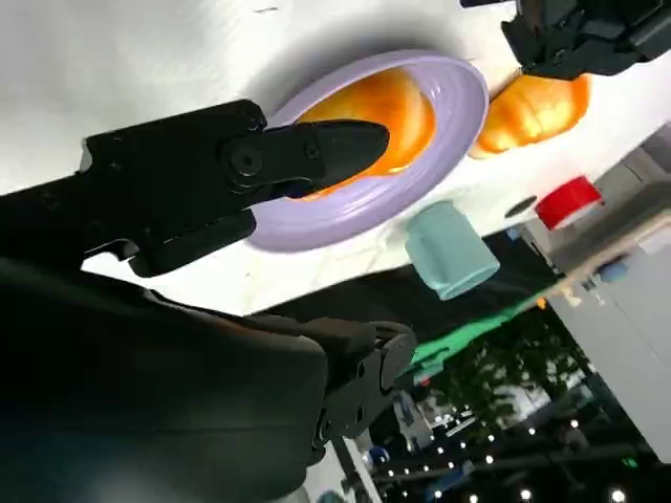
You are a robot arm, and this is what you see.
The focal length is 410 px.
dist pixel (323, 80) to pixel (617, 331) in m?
roughly 2.41 m
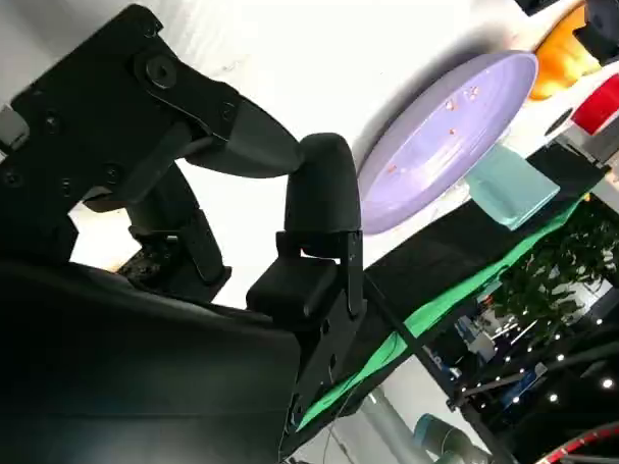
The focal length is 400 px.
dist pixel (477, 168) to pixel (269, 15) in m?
roughly 0.42 m
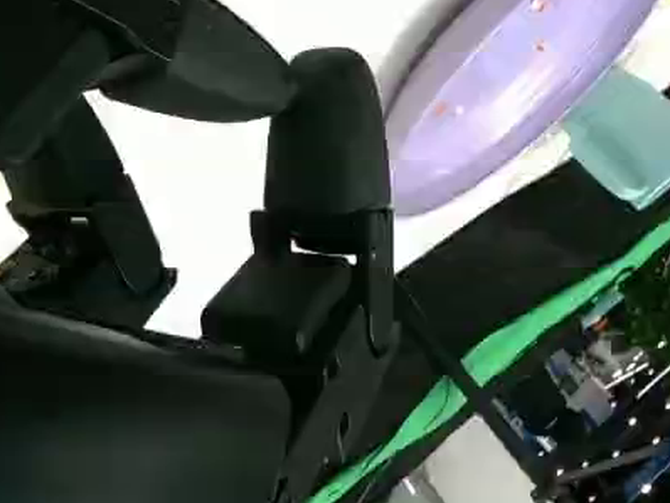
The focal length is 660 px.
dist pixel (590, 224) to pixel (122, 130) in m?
roughly 0.91 m
